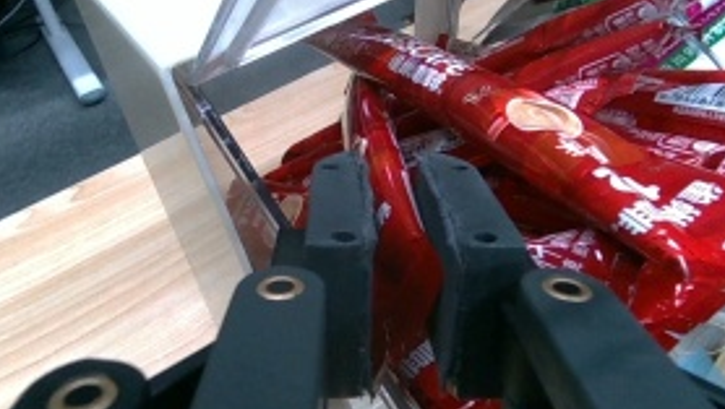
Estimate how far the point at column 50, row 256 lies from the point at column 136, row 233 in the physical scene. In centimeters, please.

5.8

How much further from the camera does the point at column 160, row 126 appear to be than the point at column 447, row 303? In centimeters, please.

4.8

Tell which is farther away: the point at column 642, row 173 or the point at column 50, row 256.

point at column 50, row 256

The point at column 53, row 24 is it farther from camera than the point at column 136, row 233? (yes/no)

yes

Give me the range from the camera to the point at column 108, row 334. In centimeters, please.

34.1

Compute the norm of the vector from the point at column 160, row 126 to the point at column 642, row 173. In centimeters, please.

10.2

